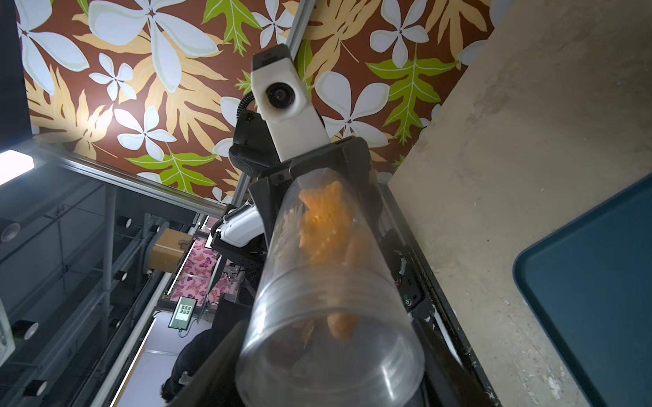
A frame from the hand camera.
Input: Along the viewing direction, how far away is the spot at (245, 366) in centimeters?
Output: 6.8 centimetres
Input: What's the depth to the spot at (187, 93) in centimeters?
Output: 59.0 centimetres
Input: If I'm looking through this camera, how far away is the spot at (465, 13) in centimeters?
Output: 56.0 centimetres
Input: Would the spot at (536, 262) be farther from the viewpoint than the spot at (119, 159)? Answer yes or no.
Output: no
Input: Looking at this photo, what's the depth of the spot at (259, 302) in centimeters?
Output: 9.0 centimetres
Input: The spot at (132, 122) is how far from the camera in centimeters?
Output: 61.3 centimetres
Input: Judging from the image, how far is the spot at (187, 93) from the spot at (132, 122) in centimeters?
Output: 17.2 centimetres
